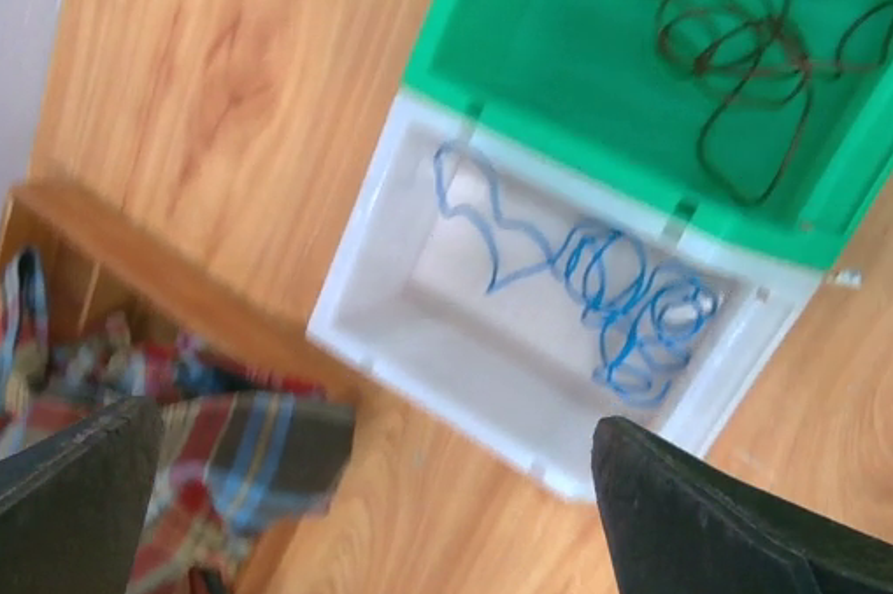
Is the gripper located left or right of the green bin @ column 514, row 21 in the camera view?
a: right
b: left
b
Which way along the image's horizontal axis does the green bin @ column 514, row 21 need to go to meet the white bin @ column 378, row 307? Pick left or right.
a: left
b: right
a
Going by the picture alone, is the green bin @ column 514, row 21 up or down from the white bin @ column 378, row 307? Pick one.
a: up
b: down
a
